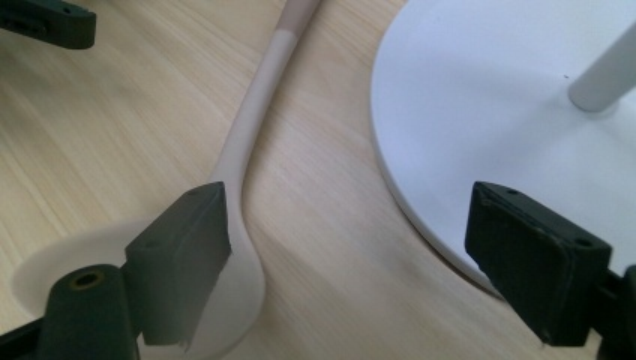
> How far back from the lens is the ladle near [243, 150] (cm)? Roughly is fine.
17
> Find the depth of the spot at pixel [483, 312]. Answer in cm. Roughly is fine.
14
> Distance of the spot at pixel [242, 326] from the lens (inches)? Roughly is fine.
6
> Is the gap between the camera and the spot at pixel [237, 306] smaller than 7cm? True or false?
false
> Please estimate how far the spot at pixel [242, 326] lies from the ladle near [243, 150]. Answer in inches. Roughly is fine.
3
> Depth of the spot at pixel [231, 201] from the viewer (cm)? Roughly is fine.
16
